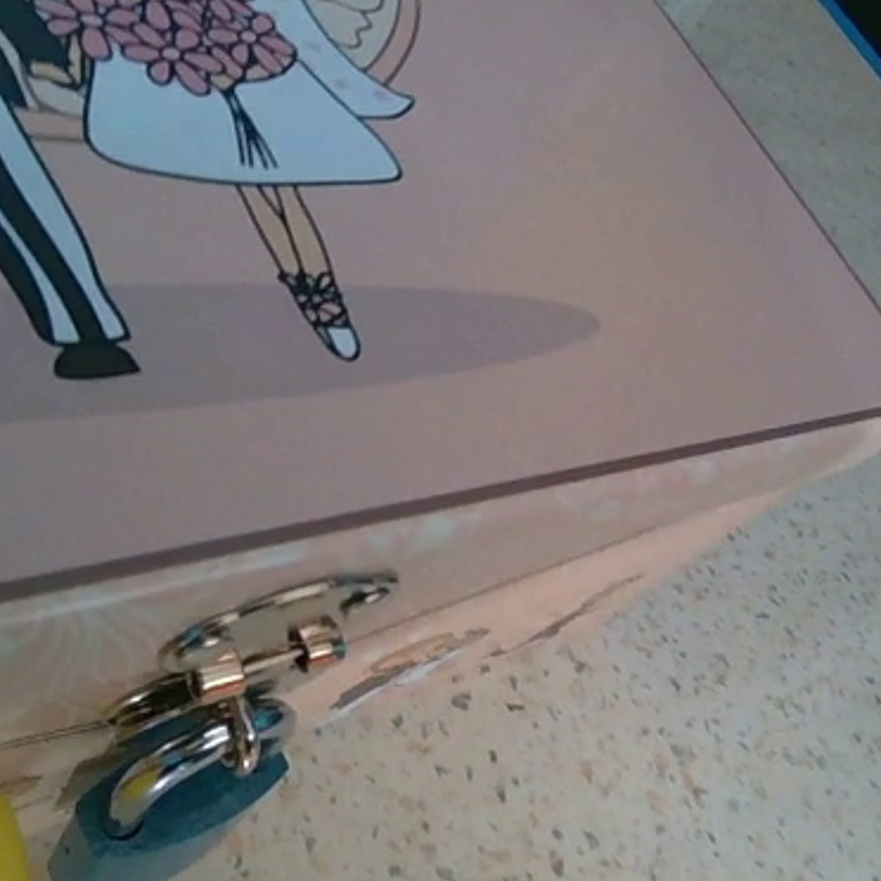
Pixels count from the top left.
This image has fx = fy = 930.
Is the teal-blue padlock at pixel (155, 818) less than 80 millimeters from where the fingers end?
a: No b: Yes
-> b: Yes
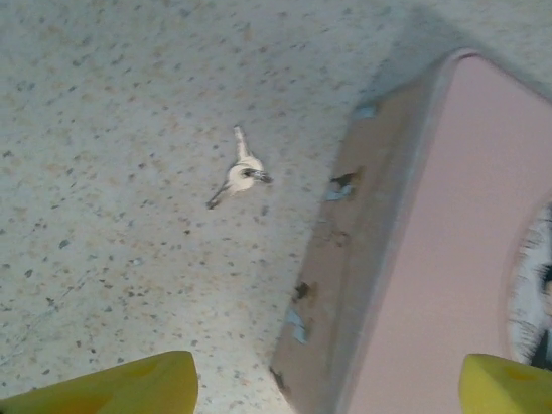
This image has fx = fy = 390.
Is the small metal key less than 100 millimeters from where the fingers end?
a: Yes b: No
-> b: No
